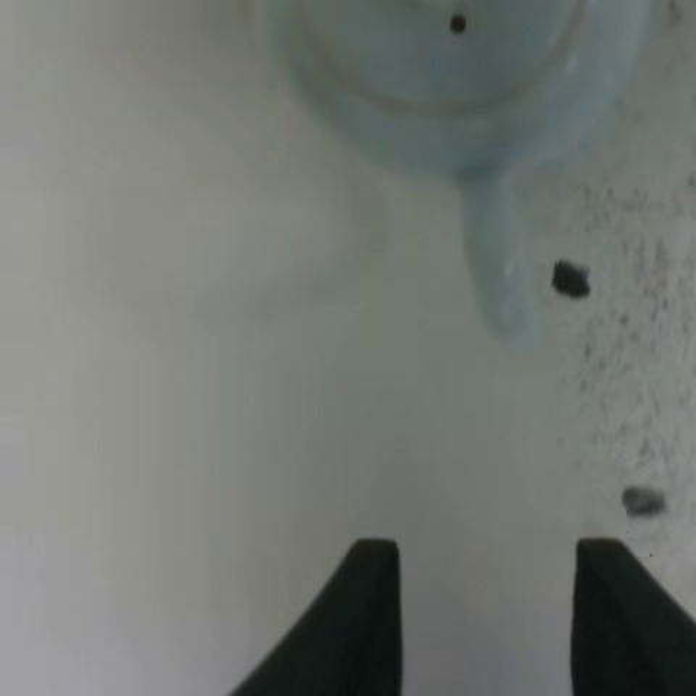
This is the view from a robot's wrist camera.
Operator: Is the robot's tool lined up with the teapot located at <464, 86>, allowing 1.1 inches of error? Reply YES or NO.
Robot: NO
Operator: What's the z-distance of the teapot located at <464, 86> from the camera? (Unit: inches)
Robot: About 8.3 inches
